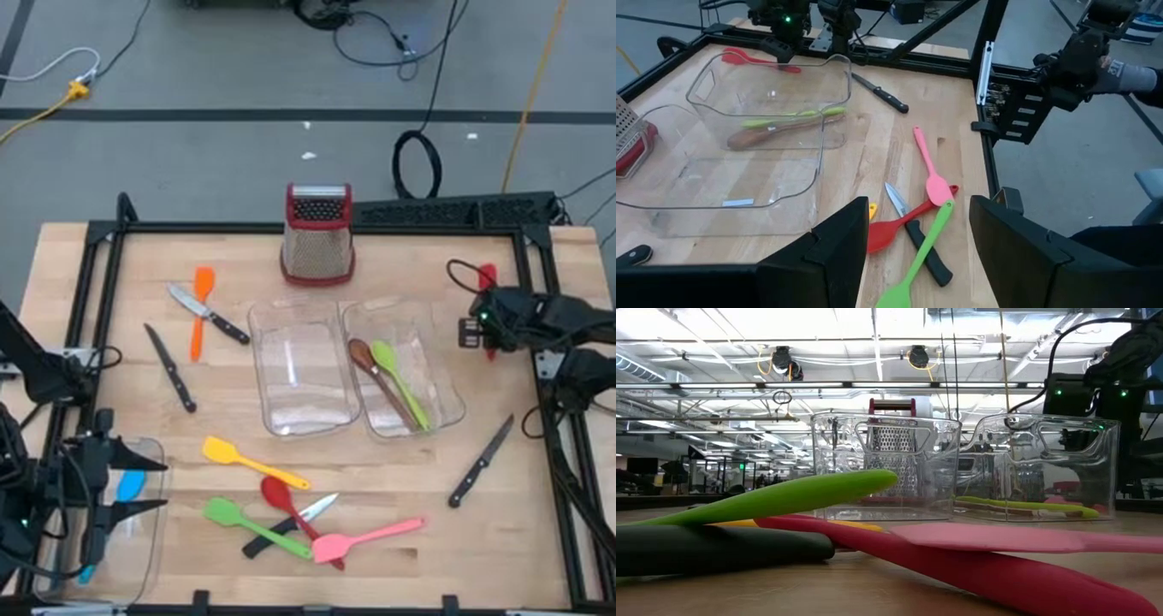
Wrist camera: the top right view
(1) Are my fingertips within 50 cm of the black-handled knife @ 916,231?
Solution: Yes
